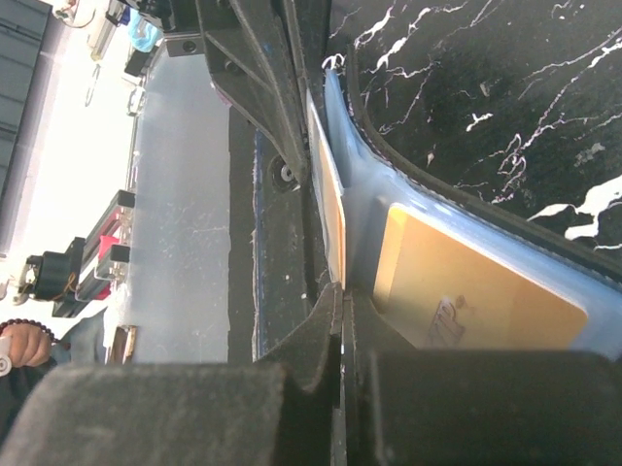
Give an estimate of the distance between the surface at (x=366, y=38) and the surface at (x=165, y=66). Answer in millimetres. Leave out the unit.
626
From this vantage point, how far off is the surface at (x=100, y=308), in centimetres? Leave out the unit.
92.9
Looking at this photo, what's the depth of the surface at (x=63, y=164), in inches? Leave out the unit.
87.3
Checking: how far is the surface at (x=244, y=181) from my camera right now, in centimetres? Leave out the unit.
44.4
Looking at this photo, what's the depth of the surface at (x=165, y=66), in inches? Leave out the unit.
32.8
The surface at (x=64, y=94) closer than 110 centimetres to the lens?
No.
